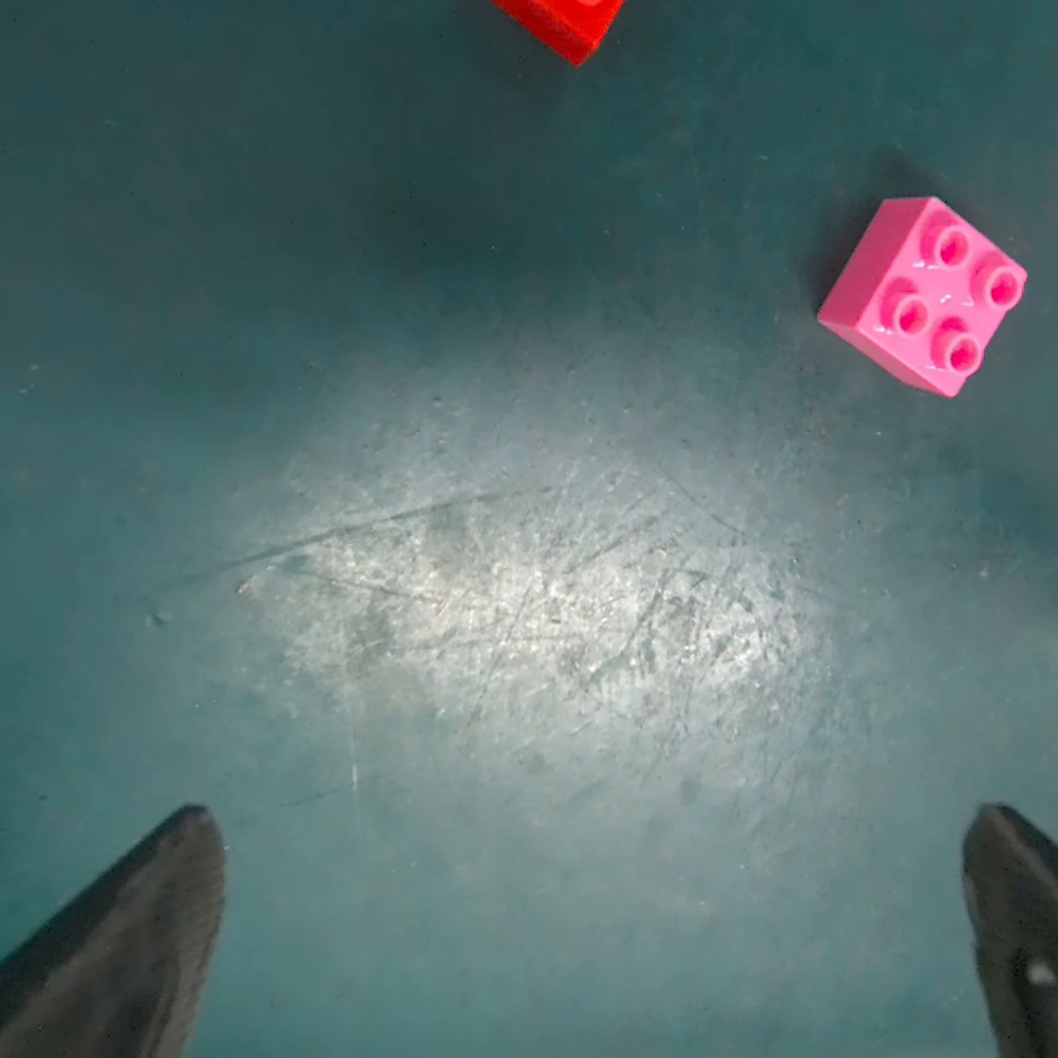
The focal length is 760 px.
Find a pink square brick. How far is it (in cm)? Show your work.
Position in the image: (926, 293)
Edge pixels: (855, 251), (993, 333)
Span in pixels = sqrt((993 - 855)^2 + (333 - 251)^2) = 161 px
Physical span ≈ 3.5 cm
Distance from the camera = focal length * physical span / span in pixels = 760 * 3.5 / 161 = 16.5 cm
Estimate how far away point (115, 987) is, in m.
0.076
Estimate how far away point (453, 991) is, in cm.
20.4
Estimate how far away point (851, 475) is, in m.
0.193
